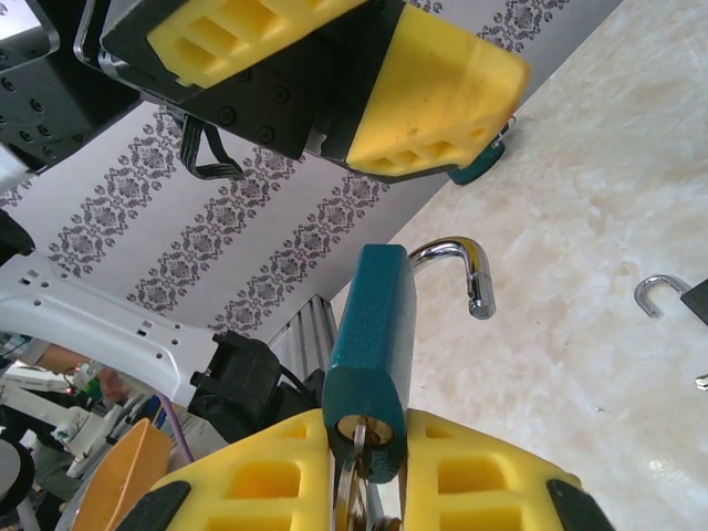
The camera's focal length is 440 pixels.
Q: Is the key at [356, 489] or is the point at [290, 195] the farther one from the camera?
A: The point at [290, 195].
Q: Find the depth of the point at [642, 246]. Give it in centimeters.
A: 32.1 centimeters.
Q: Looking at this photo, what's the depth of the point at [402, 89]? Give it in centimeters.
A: 14.1 centimeters.
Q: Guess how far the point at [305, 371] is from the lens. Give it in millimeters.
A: 608 millimeters.
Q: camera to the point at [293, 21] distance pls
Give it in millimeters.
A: 85 millimeters.
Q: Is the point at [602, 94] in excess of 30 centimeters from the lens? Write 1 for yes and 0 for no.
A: 1
